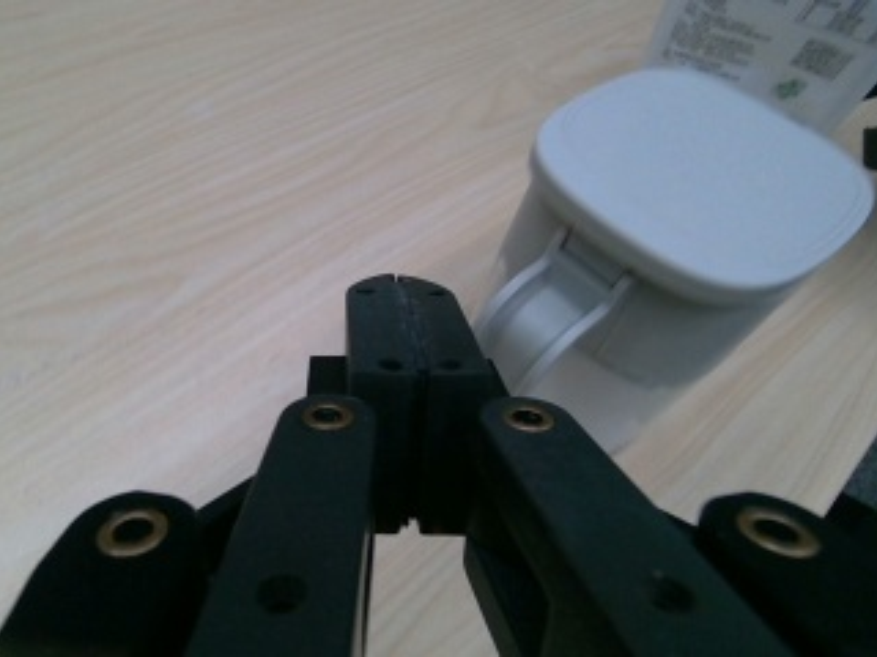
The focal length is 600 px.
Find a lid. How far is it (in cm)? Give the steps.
Position in the image: (716, 198)
Opposite edges: (560, 111), (826, 259)
Apparent size = √((826 − 560)² + (259 − 111)²) = 304 px
Actual size ≈ 7.3 cm
Depth = focal length × actual size ÷ apparent size = 600 × 7.3 ÷ 304 = 14.4 cm
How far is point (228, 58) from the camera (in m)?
0.37
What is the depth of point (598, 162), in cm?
15.0
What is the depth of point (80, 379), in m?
0.22
